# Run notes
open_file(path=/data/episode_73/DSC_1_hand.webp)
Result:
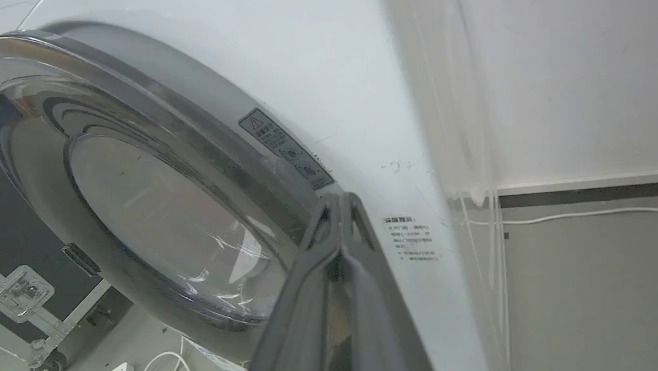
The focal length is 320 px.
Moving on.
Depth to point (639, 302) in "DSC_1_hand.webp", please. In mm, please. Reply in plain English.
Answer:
Estimated at 520 mm.
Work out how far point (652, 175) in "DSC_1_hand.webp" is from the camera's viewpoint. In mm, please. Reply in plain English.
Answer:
Roughly 601 mm.
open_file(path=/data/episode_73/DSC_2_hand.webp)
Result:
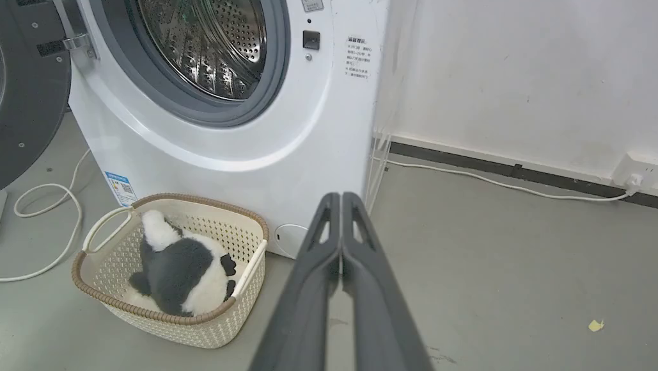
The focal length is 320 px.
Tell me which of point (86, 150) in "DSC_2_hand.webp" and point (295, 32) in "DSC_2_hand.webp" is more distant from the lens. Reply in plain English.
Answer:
That's point (86, 150) in "DSC_2_hand.webp".
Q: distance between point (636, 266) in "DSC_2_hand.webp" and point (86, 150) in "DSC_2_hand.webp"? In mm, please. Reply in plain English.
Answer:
Straight line: 1602 mm.
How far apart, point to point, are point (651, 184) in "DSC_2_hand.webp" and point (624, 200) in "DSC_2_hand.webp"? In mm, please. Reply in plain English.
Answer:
The distance is about 98 mm.
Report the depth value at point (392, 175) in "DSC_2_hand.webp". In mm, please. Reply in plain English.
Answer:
Estimated at 972 mm.
